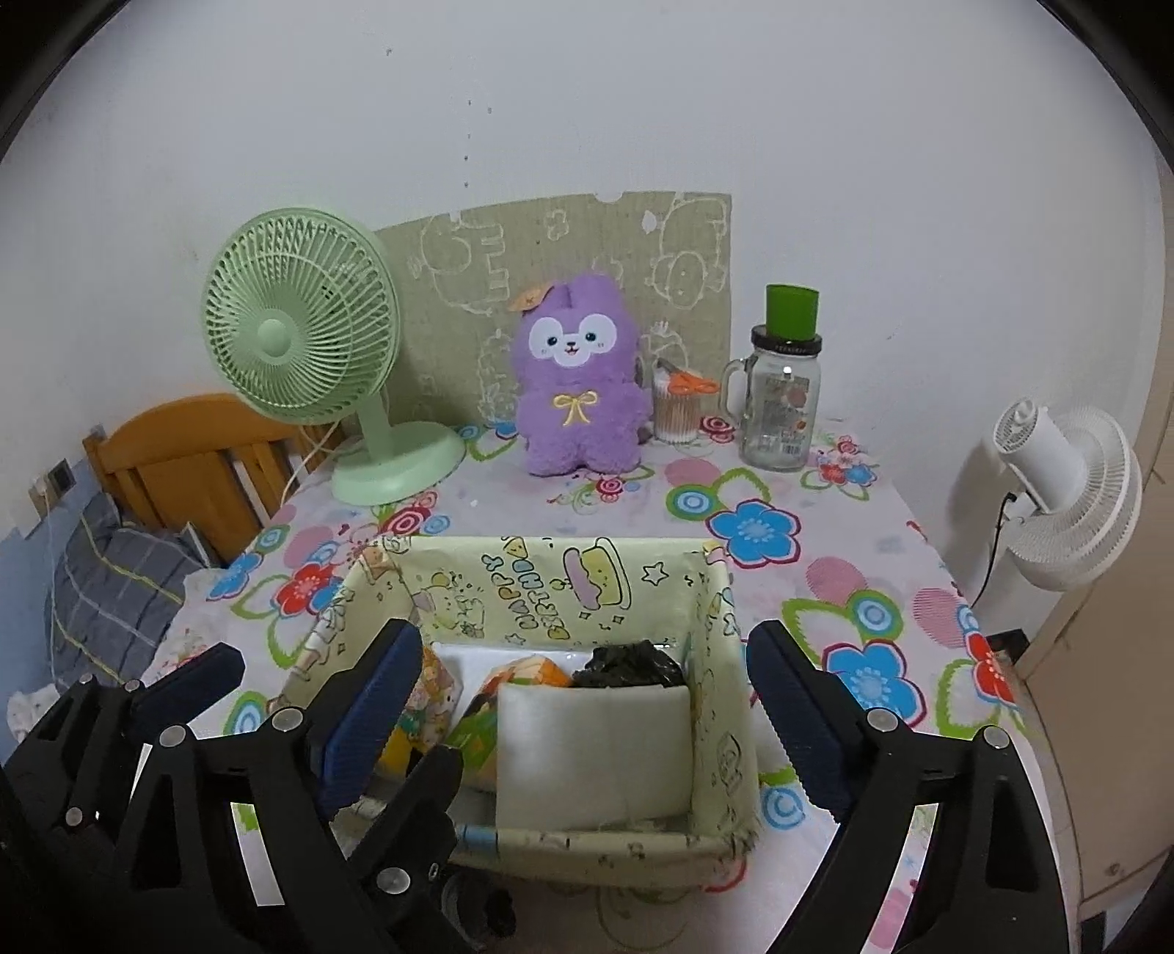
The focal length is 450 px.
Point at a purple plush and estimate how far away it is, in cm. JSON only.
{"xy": [585, 409], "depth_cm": 43.3}
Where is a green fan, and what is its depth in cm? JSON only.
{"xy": [299, 296], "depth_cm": 28.7}
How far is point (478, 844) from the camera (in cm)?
10.9
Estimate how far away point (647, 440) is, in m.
0.511
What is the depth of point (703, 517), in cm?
39.1
